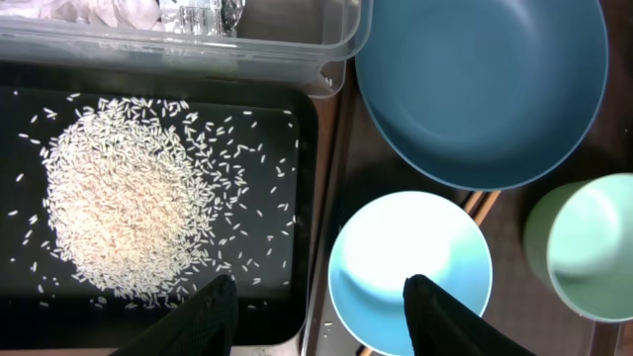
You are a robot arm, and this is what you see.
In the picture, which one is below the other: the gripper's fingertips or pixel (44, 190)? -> the gripper's fingertips
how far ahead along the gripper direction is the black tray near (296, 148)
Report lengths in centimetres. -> 18.1
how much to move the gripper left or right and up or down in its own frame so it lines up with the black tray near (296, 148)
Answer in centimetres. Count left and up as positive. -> (+1.8, -2.3)
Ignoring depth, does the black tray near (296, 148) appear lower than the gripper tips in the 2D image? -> no
